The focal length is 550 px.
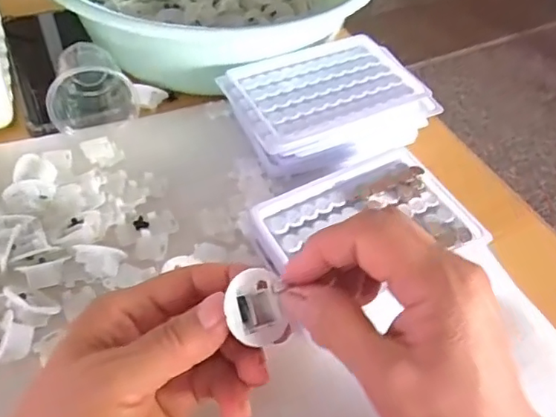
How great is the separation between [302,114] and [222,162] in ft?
0.241

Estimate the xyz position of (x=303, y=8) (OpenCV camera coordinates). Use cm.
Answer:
(2.6, -20.2, 55.6)

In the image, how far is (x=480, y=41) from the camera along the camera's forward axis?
6.238 feet

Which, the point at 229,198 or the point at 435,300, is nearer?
the point at 435,300

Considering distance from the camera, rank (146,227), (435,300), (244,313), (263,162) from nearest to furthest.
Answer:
(435,300)
(244,313)
(146,227)
(263,162)

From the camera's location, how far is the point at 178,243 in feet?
1.232

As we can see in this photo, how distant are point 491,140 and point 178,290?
144.3cm

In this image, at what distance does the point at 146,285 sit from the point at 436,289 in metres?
0.128

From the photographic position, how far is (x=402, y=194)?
0.371 meters

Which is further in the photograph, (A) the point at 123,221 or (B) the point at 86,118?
(B) the point at 86,118

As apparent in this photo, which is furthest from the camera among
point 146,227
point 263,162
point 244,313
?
point 263,162

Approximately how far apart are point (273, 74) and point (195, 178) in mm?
104

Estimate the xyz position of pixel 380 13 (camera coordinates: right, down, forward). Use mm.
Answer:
(294, -559, 1569)

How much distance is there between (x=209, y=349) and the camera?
23.0 centimetres

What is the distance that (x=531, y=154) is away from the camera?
152.5cm

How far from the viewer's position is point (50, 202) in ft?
1.241

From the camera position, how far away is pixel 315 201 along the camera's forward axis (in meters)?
0.368

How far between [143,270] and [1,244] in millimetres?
84

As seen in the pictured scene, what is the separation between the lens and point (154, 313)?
0.804 ft

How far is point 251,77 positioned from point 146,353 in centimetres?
26.1

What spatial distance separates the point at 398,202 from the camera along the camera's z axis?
14.59 inches

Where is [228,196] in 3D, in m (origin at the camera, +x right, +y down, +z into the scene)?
(-0.036, -0.009, 0.401)
